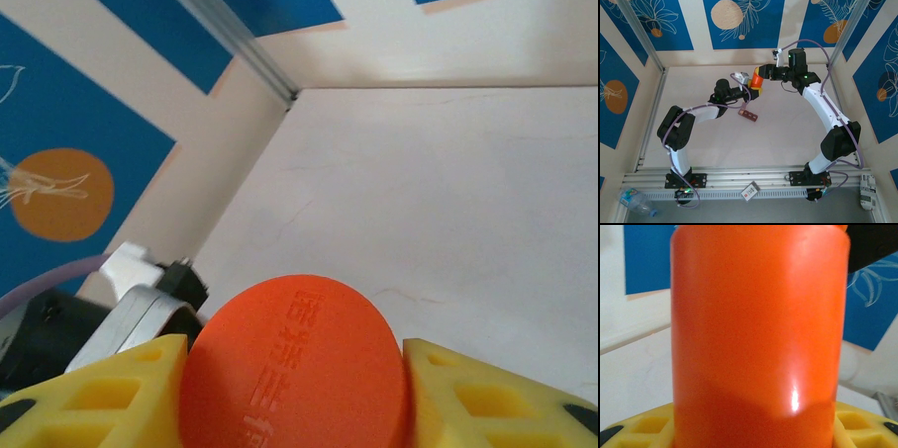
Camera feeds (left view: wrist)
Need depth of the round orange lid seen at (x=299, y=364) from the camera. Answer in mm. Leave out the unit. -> 79
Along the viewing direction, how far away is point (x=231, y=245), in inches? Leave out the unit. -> 27.3
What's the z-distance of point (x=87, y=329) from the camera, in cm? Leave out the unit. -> 20.2
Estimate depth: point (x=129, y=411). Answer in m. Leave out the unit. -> 0.063
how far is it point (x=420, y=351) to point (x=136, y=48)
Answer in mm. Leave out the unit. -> 726
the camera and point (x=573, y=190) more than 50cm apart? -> no
